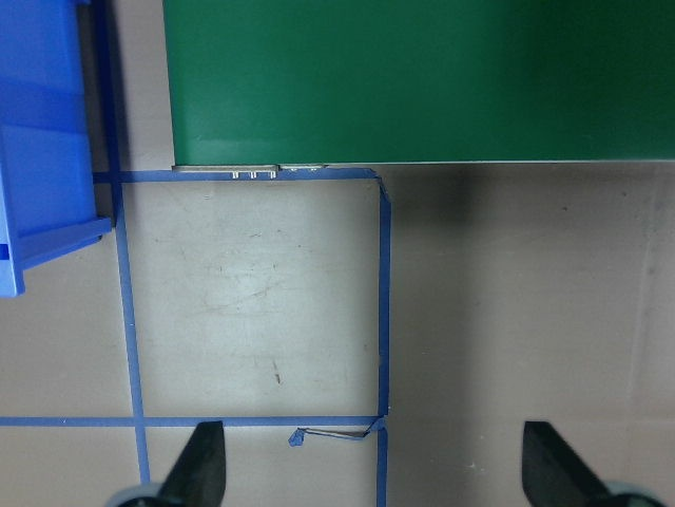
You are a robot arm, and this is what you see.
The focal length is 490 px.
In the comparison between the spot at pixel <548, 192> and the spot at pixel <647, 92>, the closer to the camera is the spot at pixel <647, 92>.
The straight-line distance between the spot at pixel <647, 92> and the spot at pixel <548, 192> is 4.4 in.
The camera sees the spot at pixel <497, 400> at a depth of 18.8 in.
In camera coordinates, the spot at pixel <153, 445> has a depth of 19.2 in.
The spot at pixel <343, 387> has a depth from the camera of 18.7 in.
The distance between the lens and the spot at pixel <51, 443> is 19.3 in.
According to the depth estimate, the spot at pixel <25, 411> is 19.0 in from the camera.
